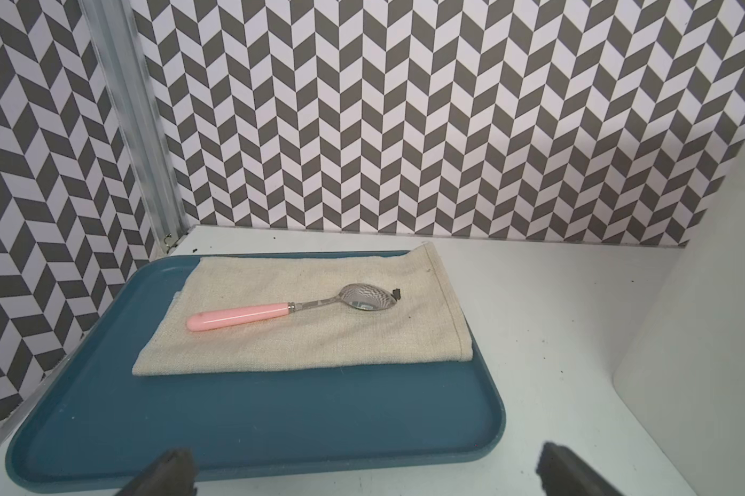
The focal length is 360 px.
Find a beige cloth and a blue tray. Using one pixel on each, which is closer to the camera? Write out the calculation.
Beige cloth: at (336, 334), depth ~ 29.6 cm
Blue tray: at (364, 417), depth ~ 25.0 cm
Depths: 25.0 < 29.6
Closer to the camera: blue tray
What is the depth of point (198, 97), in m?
0.438
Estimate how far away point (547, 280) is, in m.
0.397
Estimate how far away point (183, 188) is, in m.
0.497
